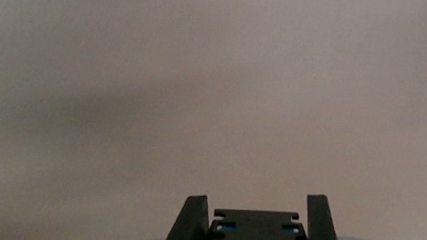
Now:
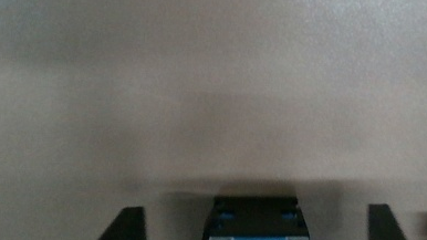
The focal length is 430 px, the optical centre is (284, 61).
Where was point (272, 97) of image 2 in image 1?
out of view
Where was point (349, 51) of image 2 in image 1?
out of view
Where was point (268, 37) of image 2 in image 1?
out of view
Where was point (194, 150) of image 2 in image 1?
out of view
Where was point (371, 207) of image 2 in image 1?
on the gripper
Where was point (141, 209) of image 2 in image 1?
on the gripper
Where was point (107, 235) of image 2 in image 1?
on the gripper
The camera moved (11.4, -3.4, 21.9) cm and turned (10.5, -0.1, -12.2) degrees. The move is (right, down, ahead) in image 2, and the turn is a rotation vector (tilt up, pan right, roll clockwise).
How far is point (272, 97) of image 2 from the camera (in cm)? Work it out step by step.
Same point in image 1: out of view, so can't triangulate
Depth: about 15.5 cm
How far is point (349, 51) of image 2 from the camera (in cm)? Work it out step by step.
Same point in image 1: out of view, so can't triangulate
Depth: about 15.5 cm
